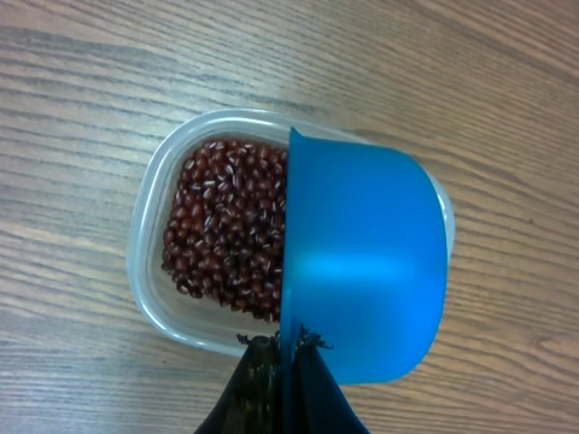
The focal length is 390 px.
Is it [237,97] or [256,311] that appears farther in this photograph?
[237,97]

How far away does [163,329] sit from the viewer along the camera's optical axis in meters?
0.182

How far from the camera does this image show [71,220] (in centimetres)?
23.5

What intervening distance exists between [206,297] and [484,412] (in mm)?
264

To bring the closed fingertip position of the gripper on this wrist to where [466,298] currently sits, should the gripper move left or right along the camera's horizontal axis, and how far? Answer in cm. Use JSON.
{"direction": "right", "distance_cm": 13.7}

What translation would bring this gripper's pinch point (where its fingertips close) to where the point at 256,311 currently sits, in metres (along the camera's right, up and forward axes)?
(-0.019, -0.017, 0.119)

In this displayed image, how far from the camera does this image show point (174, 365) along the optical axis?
0.262 meters

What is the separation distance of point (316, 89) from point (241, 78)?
0.160 ft

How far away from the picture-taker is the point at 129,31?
22.6 centimetres

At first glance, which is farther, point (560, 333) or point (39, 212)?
point (560, 333)

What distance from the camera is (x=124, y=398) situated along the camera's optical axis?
259 mm

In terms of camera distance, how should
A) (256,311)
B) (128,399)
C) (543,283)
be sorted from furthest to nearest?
(543,283), (128,399), (256,311)

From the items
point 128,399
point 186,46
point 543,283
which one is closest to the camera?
point 186,46

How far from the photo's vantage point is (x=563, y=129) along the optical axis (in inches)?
11.78

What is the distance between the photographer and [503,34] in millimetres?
276

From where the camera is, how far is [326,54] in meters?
0.252

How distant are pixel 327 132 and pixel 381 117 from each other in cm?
4.0

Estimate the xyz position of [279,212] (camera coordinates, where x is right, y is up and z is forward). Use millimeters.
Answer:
(-5, 2, 207)

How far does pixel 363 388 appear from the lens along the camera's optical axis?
296mm

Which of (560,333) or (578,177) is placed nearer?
(578,177)

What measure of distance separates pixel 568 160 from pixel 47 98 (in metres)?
0.369

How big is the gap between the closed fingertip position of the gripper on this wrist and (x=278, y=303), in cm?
12.1

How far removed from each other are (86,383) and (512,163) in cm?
33.7

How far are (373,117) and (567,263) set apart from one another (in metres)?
0.211

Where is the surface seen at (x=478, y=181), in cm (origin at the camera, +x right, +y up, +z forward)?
(14.1, 2.7, 29.0)

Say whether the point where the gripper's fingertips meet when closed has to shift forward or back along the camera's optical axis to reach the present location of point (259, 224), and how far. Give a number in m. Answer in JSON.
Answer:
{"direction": "forward", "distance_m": 0.110}

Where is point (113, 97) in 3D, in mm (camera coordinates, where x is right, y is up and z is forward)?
(-103, 71, 230)
